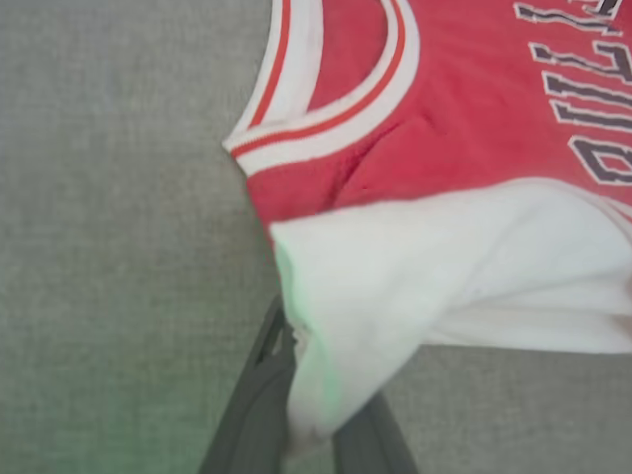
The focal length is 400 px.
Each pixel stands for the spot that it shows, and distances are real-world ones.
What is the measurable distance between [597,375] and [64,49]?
0.763ft

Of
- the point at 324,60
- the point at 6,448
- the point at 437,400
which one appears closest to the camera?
the point at 6,448

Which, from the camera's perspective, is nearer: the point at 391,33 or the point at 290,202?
the point at 290,202

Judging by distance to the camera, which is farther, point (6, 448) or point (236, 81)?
point (236, 81)

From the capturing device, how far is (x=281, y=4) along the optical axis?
0.169 m

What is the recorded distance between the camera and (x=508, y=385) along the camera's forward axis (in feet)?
0.437

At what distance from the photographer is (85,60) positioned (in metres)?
0.145

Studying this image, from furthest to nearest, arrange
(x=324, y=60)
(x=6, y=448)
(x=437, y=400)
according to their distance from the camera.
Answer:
1. (x=324, y=60)
2. (x=437, y=400)
3. (x=6, y=448)

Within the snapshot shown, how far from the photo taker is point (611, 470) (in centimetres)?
13.0

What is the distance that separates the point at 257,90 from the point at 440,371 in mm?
121

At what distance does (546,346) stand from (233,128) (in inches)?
5.32

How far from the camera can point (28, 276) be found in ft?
0.378

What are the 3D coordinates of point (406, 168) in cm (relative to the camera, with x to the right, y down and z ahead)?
(3.3, -2.5, 14.5)

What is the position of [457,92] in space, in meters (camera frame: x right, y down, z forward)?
(0.060, -0.061, 0.165)

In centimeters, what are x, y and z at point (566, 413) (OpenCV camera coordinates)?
(8.7, 6.1, 13.4)

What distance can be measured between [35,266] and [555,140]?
0.199 m

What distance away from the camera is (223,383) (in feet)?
0.381

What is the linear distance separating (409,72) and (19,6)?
0.524 feet

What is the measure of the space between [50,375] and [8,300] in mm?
26

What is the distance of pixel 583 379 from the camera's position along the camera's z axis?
0.139m

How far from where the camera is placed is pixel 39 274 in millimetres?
116

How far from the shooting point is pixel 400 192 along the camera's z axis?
0.140 meters
